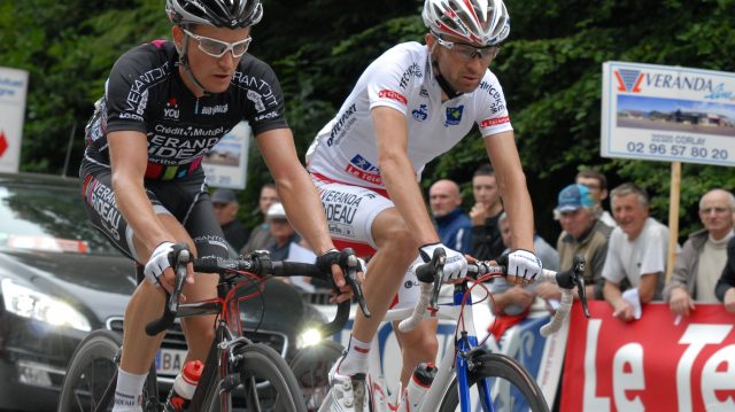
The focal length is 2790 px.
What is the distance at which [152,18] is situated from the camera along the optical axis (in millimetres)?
37437

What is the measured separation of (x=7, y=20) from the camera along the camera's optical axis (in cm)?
4794

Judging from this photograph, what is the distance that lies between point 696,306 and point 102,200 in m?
6.47

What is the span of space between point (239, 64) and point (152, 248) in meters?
1.57

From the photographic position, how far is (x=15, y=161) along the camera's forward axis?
35.8 meters

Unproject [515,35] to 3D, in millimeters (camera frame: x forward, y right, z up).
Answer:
(30422, 1610, 1866)

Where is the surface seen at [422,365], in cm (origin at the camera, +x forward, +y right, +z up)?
(1185, 23, -68)

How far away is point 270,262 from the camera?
994 centimetres

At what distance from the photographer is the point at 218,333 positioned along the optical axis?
10.5 metres

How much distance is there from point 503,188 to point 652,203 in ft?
46.7

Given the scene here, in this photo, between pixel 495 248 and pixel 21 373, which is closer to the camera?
pixel 21 373

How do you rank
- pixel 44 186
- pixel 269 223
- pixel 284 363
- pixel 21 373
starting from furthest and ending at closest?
1. pixel 269 223
2. pixel 44 186
3. pixel 21 373
4. pixel 284 363

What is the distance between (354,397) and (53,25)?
35.0 metres

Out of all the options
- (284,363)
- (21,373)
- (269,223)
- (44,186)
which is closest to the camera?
(284,363)

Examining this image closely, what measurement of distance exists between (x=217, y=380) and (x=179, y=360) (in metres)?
6.19

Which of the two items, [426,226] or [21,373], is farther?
[21,373]

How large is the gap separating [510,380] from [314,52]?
26388 millimetres

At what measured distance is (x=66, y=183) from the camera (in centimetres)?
2034

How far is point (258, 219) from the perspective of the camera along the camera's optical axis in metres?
35.3

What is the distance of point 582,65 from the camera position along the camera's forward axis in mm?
29062

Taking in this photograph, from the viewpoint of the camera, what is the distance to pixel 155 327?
963 centimetres

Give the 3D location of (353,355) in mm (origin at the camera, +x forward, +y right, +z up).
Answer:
(12016, -62, -643)

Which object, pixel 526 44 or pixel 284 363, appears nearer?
pixel 284 363
